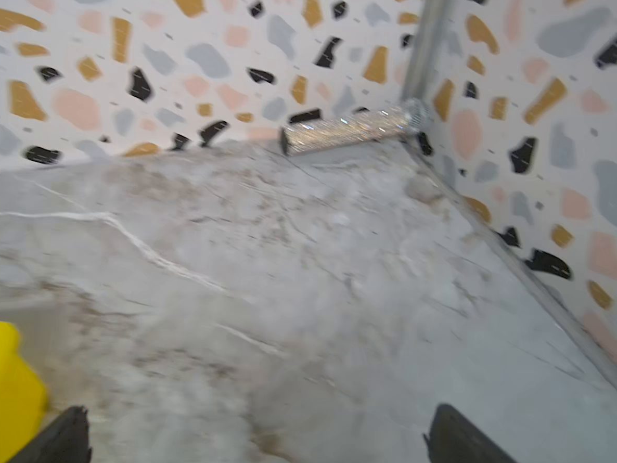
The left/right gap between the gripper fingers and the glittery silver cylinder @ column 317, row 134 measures 8 centimetres to the right.
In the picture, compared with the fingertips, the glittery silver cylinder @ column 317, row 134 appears higher.
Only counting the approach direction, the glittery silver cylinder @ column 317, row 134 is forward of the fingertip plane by 41 centimetres.
